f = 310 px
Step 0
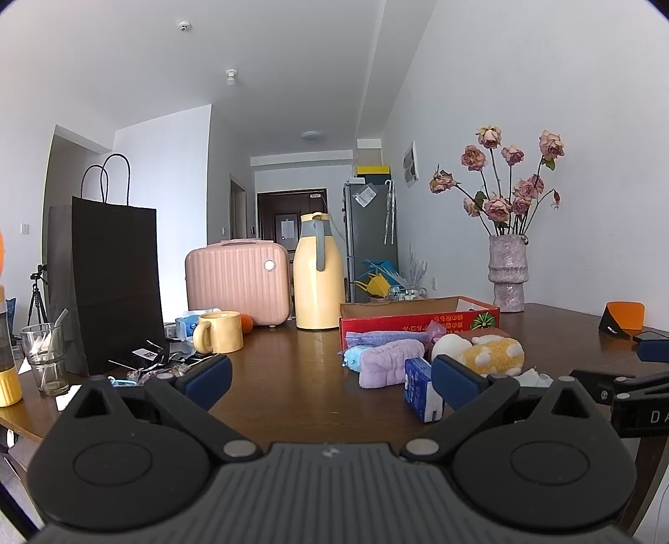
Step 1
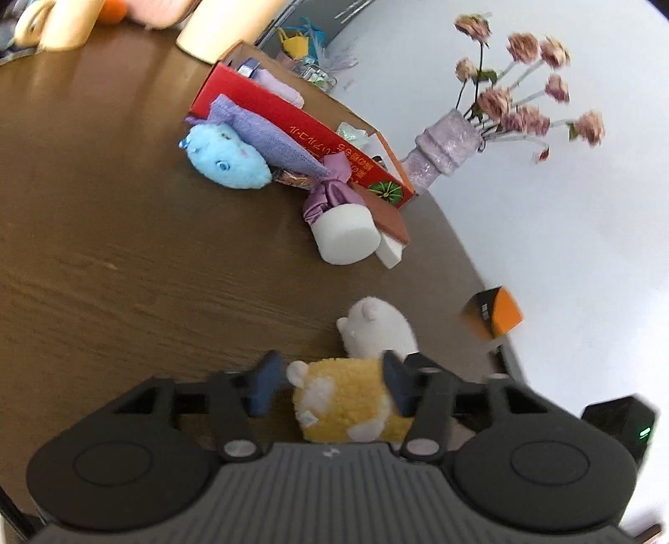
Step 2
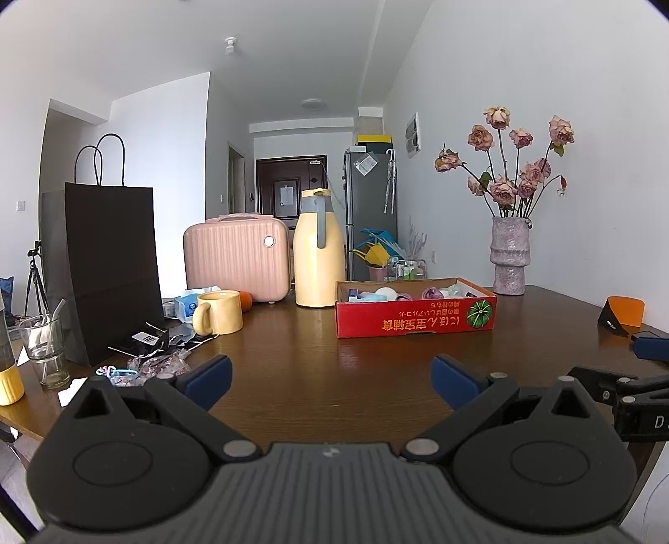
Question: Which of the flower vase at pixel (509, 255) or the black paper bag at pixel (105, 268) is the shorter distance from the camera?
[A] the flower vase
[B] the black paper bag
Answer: [B] the black paper bag

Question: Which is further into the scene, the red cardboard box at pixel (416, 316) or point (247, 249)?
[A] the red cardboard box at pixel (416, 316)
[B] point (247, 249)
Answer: [B] point (247, 249)

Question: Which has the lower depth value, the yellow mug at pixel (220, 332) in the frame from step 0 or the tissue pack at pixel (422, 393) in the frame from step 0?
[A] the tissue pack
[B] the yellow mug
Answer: [A] the tissue pack

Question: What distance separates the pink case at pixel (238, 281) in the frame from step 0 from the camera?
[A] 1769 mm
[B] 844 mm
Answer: [B] 844 mm

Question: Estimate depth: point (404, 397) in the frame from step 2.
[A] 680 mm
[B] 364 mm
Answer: [B] 364 mm

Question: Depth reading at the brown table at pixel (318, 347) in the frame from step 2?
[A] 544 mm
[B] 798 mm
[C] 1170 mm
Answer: [A] 544 mm

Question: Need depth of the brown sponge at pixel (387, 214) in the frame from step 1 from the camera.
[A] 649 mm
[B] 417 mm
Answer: [B] 417 mm

